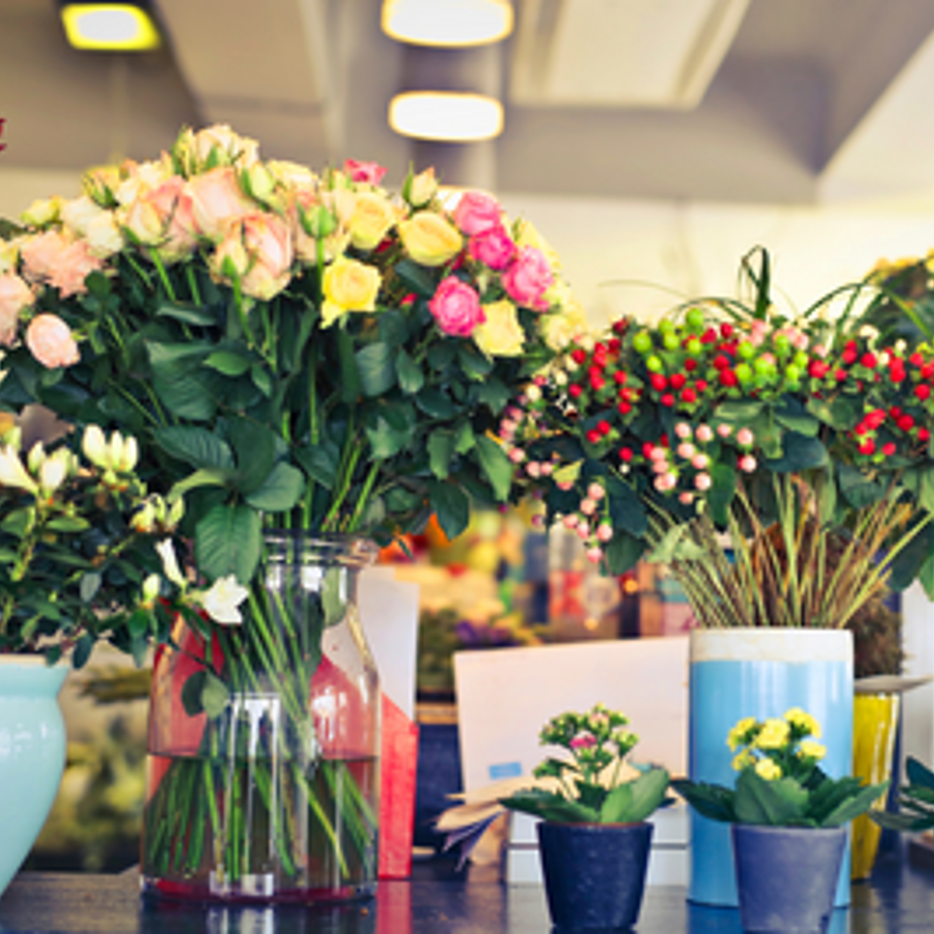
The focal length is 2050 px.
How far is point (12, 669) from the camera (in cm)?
151.8
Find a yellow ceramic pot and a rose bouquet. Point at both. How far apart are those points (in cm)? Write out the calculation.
Yellow ceramic pot: pixel (872, 764), depth ≈ 186.9 cm
Rose bouquet: pixel (278, 449), depth ≈ 162.2 cm
Offset in the image plane ≈ 58.3 cm
Depth offset = 186.9 − 162.2 = 24.7 cm
Distance = √(offset in the image plane² + depth offset²) = √(58.3² + 24.7²) = 63.3 cm
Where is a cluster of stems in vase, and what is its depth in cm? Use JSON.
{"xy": [774, 456], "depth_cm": 165.8}
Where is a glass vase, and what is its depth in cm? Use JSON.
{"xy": [271, 743], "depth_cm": 164.3}
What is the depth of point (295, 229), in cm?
160.5
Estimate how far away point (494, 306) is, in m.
1.63
